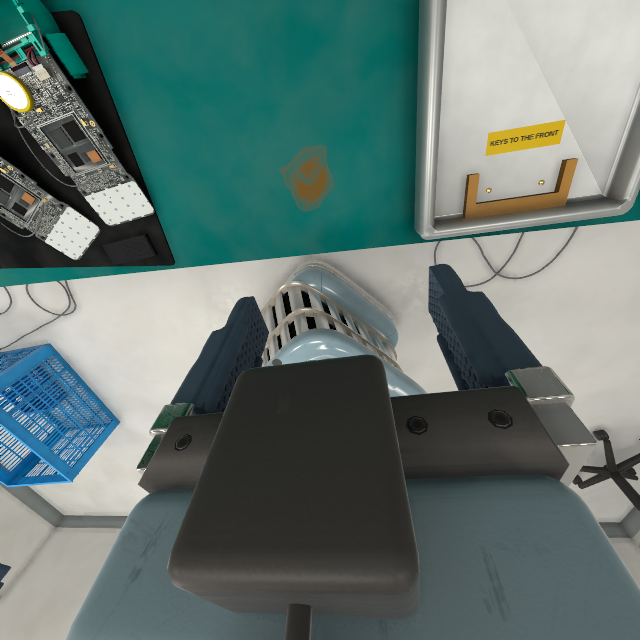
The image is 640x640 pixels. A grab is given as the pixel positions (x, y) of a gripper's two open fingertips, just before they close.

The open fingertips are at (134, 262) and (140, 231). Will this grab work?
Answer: No

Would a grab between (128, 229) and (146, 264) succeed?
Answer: Yes

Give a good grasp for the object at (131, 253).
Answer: [[118, 227], [143, 270]]

